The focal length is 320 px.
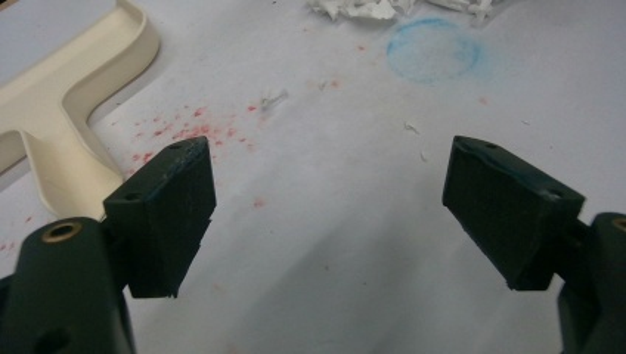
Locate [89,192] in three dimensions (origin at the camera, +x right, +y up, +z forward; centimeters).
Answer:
(-11.0, -0.8, 15.7)

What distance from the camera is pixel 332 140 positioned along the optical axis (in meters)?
0.15

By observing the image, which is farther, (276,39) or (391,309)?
(276,39)

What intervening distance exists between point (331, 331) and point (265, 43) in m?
0.17

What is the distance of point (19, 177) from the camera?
18.3 cm

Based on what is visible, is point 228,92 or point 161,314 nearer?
point 161,314

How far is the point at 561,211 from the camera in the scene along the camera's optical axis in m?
0.07

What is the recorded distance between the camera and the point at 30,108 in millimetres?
215

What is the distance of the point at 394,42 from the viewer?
0.17 m

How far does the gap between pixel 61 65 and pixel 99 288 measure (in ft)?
0.84

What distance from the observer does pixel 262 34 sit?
0.666ft

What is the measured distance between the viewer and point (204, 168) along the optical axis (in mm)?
99

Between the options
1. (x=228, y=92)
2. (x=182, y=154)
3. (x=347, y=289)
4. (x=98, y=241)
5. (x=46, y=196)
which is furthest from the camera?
(x=228, y=92)

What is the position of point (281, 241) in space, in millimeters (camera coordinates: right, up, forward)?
(-12, -26, 129)

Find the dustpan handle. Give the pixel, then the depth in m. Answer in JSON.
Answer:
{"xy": [74, 95], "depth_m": 0.184}

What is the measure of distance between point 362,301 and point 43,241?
0.299 ft

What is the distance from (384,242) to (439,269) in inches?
0.81

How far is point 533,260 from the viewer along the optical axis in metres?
0.07
